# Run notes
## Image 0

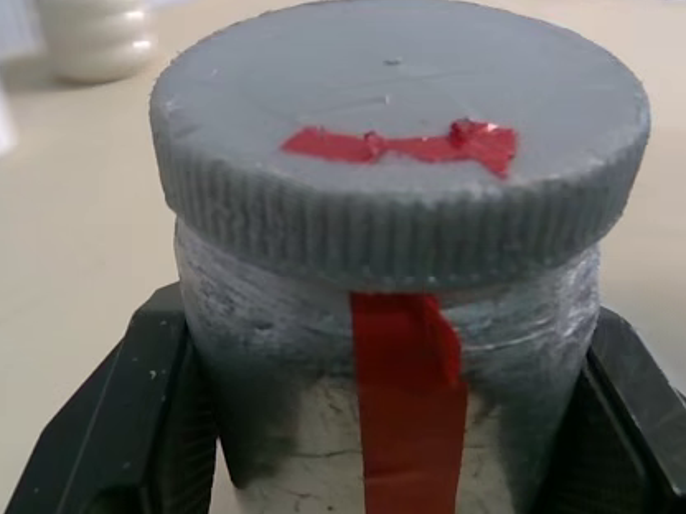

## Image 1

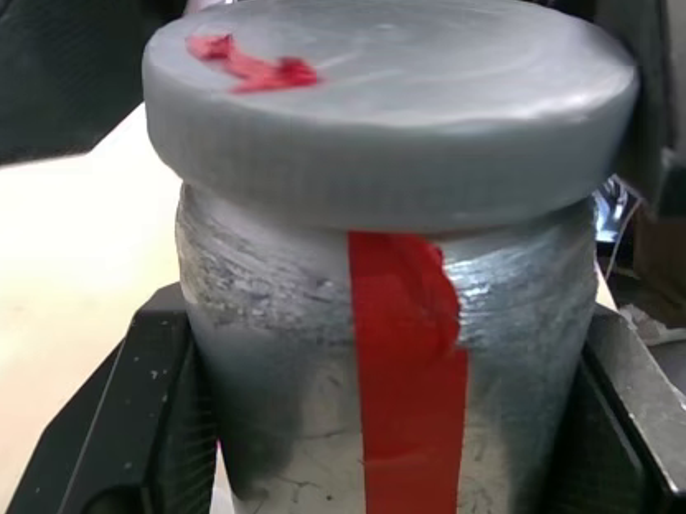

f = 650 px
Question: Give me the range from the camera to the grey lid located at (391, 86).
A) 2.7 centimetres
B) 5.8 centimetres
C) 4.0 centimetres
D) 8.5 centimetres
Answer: B)

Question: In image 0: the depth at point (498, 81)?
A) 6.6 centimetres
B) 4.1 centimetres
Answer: A)

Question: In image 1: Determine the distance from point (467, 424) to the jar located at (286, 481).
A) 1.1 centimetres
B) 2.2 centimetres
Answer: B)

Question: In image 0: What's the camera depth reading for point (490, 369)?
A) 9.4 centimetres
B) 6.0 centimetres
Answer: B)

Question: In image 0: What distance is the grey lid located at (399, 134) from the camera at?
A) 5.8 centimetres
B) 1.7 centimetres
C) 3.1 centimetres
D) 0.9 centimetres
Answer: A)

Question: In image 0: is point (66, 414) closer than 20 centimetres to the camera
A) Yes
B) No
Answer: A)

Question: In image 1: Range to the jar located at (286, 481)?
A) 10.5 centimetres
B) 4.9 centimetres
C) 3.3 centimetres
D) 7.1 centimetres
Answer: D)

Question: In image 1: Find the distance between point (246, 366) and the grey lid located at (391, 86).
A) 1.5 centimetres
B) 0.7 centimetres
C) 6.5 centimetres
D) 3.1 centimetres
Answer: D)

